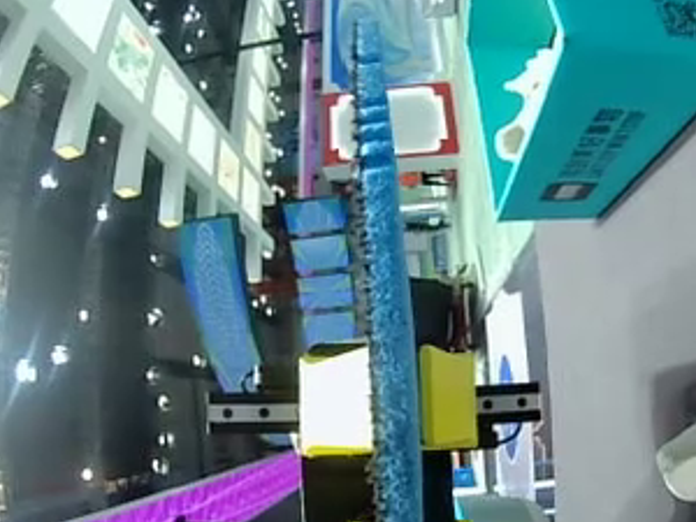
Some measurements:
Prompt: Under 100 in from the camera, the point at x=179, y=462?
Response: No.

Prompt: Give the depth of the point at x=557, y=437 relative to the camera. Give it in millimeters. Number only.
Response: 818

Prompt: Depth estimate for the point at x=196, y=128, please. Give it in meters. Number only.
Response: 8.14

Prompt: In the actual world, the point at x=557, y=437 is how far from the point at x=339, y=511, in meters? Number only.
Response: 0.78

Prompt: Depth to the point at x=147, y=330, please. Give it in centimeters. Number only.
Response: 708

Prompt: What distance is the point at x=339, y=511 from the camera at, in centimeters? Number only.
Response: 19

